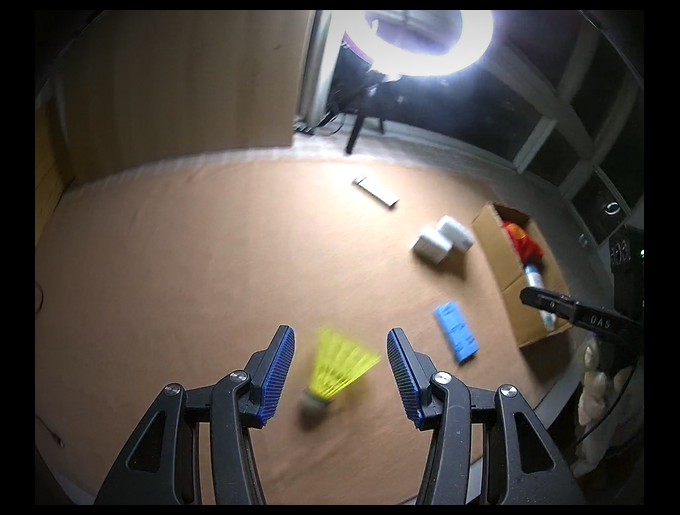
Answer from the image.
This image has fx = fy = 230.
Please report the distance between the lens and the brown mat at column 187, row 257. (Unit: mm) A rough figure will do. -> 252
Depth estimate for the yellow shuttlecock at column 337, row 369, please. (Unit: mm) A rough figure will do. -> 210
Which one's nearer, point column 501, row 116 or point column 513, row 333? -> point column 513, row 333
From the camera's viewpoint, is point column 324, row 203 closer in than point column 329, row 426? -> No.
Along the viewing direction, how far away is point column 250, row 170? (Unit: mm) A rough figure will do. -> 359
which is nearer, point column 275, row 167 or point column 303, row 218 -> point column 303, row 218
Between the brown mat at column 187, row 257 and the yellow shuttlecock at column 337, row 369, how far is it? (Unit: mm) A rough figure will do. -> 225
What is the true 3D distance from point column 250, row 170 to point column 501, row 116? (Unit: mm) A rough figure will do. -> 833
